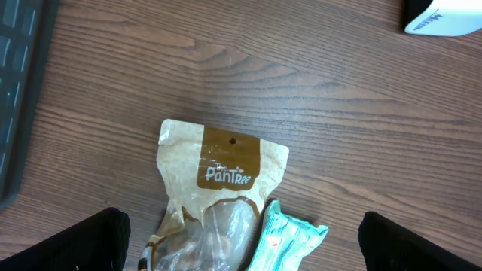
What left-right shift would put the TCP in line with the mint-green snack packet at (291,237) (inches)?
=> I'd say 2.2 inches right.
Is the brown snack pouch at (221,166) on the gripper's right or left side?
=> It's left for the brown snack pouch at (221,166).
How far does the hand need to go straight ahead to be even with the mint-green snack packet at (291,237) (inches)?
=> The mint-green snack packet at (291,237): 4.9 inches.
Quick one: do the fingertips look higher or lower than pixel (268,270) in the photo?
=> In the photo, the fingertips appear higher than pixel (268,270).
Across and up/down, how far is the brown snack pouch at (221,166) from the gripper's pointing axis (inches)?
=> You'd move 0.8 inches left and 2.7 inches down.
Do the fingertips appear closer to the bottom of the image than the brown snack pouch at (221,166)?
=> Yes.
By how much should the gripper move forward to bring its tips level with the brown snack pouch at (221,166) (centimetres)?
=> 14.3 centimetres.
